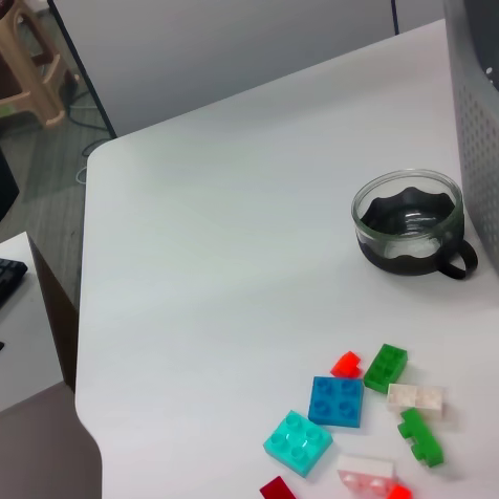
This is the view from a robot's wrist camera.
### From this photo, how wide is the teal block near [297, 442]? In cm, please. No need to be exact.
3 centimeters

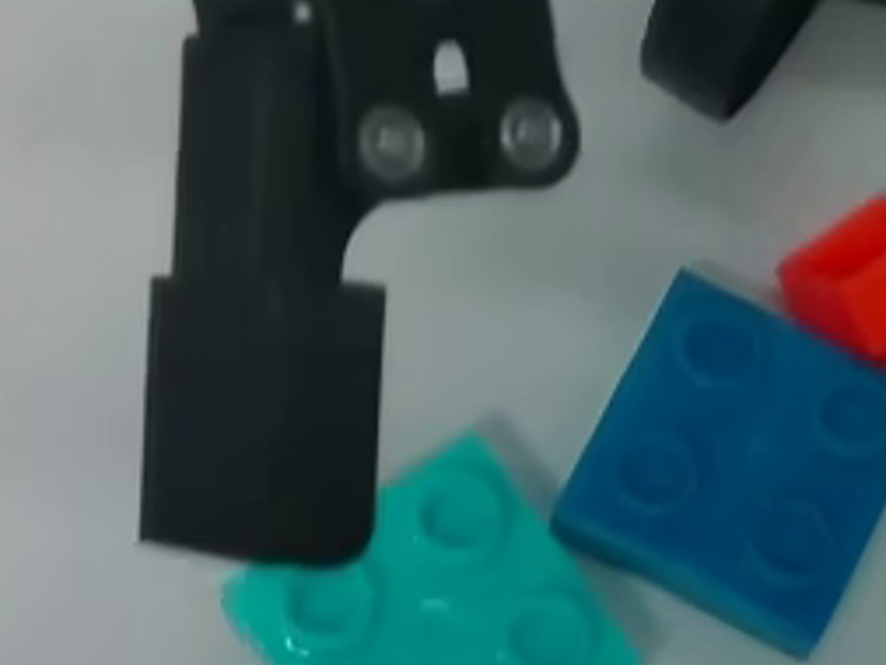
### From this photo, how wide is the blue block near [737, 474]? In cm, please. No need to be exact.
3 centimeters

